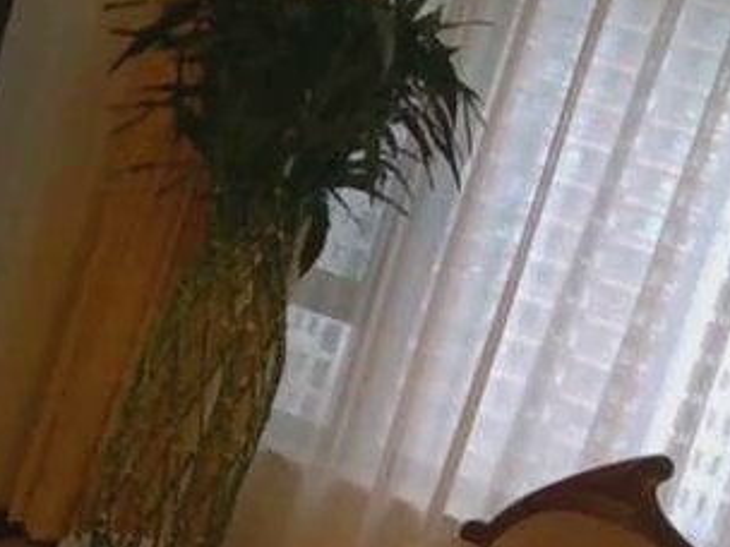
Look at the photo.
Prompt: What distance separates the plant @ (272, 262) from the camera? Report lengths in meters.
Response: 1.957 m

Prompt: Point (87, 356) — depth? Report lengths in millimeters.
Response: 2694 mm

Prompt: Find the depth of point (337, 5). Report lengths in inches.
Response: 72.4 in

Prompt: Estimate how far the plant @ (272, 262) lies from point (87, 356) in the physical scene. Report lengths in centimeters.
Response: 95.6 cm

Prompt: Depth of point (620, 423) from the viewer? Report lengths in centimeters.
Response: 238.1 cm

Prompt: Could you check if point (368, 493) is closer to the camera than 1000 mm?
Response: No

